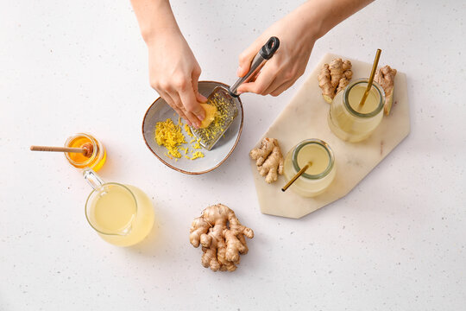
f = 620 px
depth reading for the metal grater located at (229, 98): 110.2 centimeters
depth at the glass pitcher located at (117, 211): 109.6 centimeters
camera range to the ceramic bowl located at (210, 155): 113.9 centimeters
camera depth of the ginger root piece located at (219, 238): 111.3 centimeters
camera depth of the gold metal straw located at (371, 77): 101.9 centimeters
viewer distance to the surface at (246, 135): 115.7 centimeters
